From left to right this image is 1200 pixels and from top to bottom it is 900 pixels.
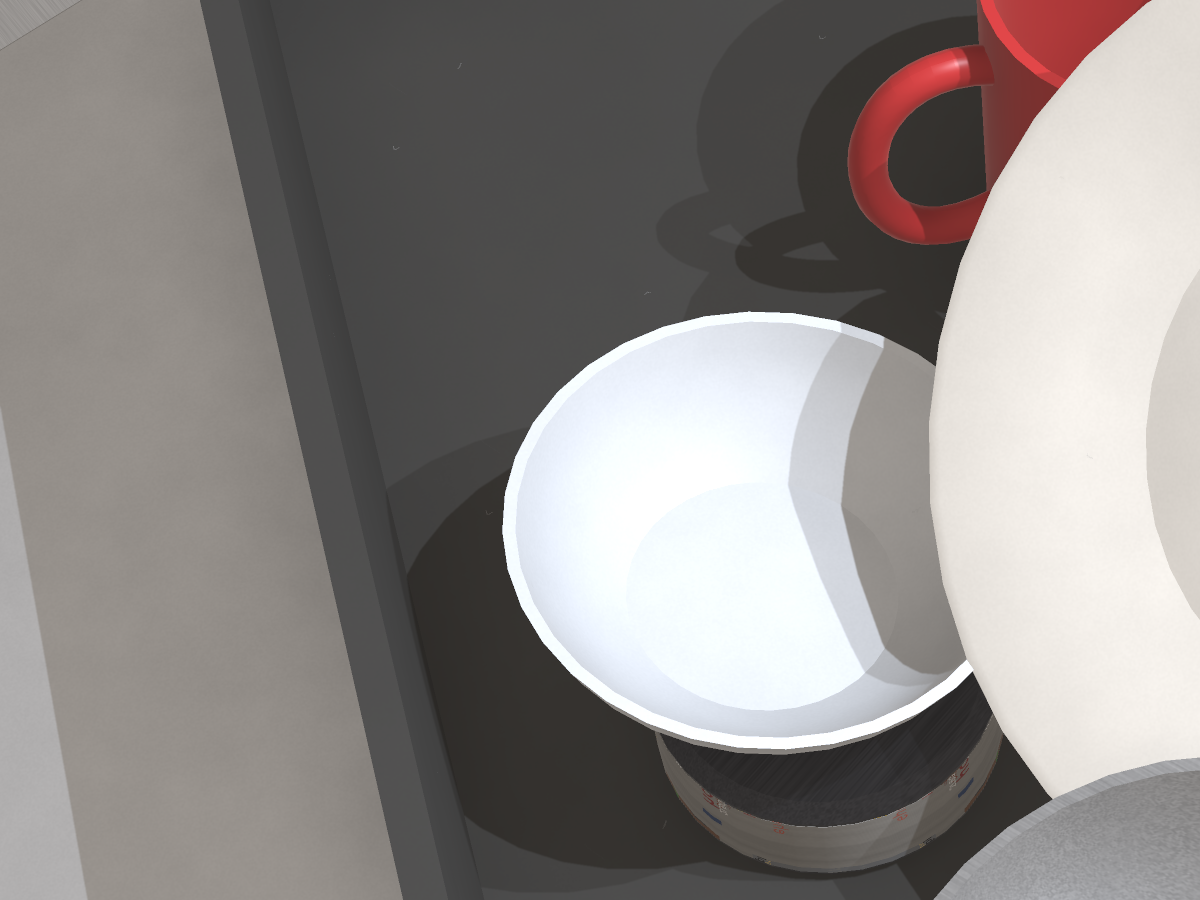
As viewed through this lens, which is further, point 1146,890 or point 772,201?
point 772,201

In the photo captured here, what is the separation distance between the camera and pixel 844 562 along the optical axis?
91.9cm

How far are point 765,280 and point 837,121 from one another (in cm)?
5.4

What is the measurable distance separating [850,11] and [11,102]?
0.23 metres

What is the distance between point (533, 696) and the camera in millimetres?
955

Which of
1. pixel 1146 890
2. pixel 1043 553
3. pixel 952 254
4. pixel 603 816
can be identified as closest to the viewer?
pixel 1146 890

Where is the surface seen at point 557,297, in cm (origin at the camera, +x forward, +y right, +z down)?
(101.6, -1.1, -4.0)

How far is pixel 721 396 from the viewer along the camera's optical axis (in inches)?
36.63

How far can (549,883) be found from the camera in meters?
0.93

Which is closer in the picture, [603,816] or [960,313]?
[960,313]

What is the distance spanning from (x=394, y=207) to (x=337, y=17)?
0.07m

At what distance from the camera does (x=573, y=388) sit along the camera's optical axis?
0.91m

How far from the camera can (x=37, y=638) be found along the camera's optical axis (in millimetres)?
984

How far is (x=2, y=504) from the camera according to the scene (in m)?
1.01

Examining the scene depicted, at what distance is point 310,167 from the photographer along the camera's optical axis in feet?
3.44

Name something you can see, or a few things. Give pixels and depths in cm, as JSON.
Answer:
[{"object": "bowl", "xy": [740, 533], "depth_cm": 92.4}]

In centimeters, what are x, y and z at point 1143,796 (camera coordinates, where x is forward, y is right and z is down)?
(80.3, 11.4, 7.2)

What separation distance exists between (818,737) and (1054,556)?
0.223 ft
